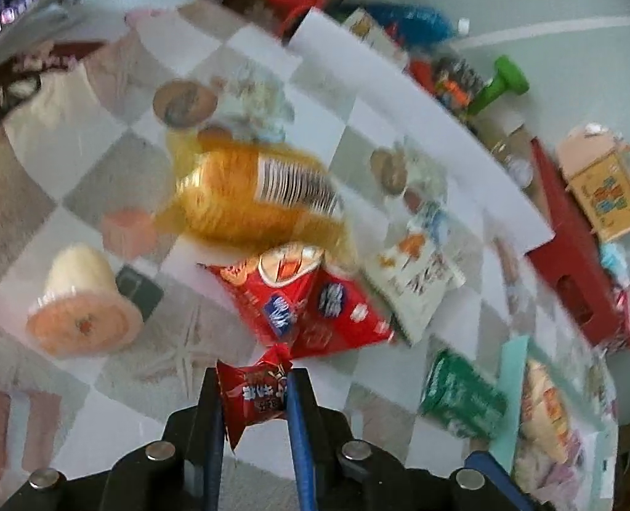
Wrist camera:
Operator: Estimate the real-world distance between the surface at 197,249 and the surface at 394,104.
Options: 188 millimeters | 283 millimeters
Robot: 283 millimeters
Operator: What distance separates the surface at 197,249 from the camera?
Options: 184 millimeters | 105 millimeters
Robot: 184 millimeters
Operator: What is the depth value of the surface at 111,431?
Options: 67 millimeters | 242 millimeters | 128 millimeters
Robot: 128 millimeters
Operator: Tell me how far into the scene the surface at 384,492 sits, measured from the camera.
Options: 62 millimeters | 99 millimeters | 160 millimeters | 257 millimeters
Robot: 62 millimeters
Operator: which is deeper the surface at 394,104 or the surface at 310,131
Options: the surface at 310,131 | the surface at 394,104
Robot: the surface at 394,104
Operator: How much distance separates the camera from the surface at 361,293?
Options: 165 millimeters | 249 millimeters
Robot: 165 millimeters
